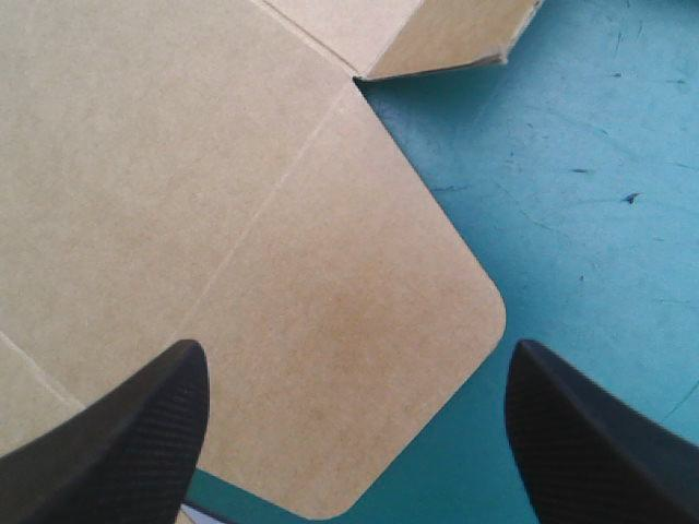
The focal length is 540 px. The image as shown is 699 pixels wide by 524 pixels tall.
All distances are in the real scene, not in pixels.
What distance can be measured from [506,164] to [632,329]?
0.243 feet

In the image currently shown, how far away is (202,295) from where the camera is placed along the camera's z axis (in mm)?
214

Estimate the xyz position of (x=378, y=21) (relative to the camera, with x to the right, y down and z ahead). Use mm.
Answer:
(11, -78, 195)

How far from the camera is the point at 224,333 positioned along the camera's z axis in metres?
0.214

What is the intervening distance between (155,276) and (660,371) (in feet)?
0.631

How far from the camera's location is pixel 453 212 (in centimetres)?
20.2

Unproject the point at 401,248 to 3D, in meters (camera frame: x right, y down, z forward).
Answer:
(0.020, 0.004, 0.199)

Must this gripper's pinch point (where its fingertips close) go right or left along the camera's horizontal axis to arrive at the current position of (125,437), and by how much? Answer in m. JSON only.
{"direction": "left", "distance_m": 0.035}

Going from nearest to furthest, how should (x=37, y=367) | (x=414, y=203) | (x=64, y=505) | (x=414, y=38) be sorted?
(x=64, y=505)
(x=414, y=38)
(x=414, y=203)
(x=37, y=367)

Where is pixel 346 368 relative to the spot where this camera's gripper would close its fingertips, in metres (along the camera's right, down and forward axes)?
(-0.002, 0.018, 0.084)

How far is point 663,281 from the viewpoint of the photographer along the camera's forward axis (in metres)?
0.191

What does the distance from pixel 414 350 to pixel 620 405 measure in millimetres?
114

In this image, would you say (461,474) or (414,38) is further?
(461,474)

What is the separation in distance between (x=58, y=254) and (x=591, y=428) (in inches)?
8.36

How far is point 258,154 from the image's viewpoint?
20.5 cm

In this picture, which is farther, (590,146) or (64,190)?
(64,190)

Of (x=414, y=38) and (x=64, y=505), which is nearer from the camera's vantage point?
(x=64, y=505)

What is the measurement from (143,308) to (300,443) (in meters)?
0.083

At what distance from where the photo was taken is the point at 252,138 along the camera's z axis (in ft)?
0.674

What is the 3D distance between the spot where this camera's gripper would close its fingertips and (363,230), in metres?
0.086

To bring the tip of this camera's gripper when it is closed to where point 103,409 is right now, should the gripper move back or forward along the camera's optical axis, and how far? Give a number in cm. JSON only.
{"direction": "back", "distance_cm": 3.4}

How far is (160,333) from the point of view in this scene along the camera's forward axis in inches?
8.63

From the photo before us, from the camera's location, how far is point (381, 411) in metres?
0.206

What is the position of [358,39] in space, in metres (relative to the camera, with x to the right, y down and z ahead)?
(0.004, -0.071, 0.196)

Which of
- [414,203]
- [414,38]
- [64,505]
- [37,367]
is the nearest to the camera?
[64,505]

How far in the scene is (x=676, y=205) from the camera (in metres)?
0.189

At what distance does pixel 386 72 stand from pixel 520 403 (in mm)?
110
